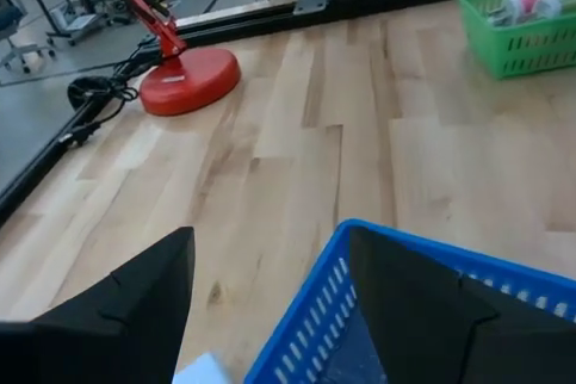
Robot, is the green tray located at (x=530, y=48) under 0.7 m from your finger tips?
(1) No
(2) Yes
2
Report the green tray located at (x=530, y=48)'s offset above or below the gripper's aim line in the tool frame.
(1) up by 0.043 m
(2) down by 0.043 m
1
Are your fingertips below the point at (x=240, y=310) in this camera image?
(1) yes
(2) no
2
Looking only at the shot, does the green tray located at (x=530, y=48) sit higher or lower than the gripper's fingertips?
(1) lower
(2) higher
2
